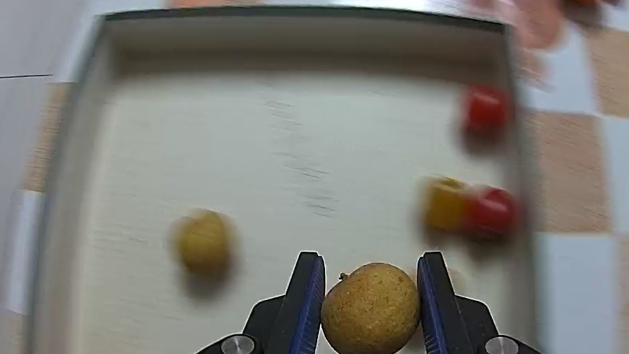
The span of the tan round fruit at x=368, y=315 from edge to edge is 1 inch.
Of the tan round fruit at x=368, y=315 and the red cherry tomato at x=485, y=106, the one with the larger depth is the red cherry tomato.
